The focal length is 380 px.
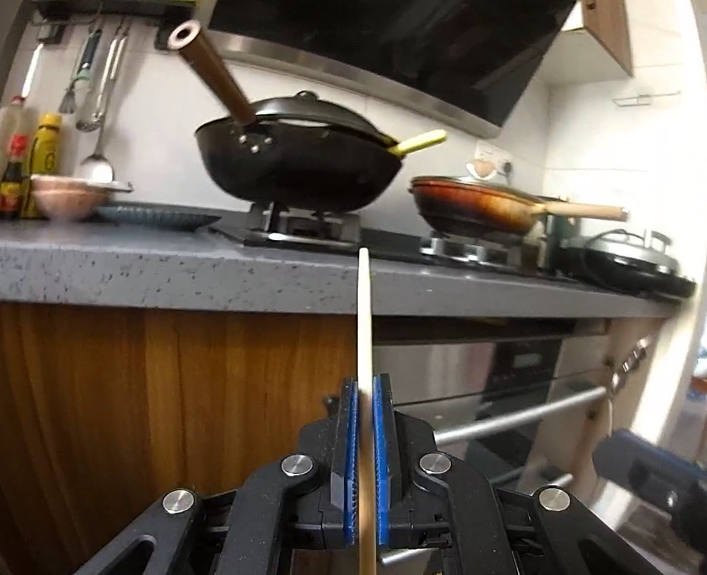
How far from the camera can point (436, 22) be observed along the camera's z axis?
2.571ft

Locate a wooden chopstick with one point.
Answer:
(365, 320)

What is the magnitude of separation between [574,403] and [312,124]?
2.026ft

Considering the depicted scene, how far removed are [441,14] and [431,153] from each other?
16.43 inches

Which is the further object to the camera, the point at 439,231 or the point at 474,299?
the point at 439,231

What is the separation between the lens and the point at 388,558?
1.458 feet

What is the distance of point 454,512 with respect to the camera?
0.203 feet

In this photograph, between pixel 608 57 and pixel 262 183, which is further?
pixel 608 57

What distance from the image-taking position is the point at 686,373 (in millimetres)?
833

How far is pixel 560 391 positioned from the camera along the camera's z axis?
24.32 inches

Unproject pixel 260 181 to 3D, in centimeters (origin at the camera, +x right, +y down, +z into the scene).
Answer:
(-13.4, -15.1, 52.6)

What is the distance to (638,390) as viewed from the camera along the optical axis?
87.5cm

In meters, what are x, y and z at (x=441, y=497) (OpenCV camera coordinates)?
(0.018, 0.044, 0.070)

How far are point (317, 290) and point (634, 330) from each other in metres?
0.85

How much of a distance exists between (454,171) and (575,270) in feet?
1.55

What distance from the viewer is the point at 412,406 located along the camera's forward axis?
0.45 metres

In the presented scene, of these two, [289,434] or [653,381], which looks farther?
[653,381]

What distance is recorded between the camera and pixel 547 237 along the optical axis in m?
1.07
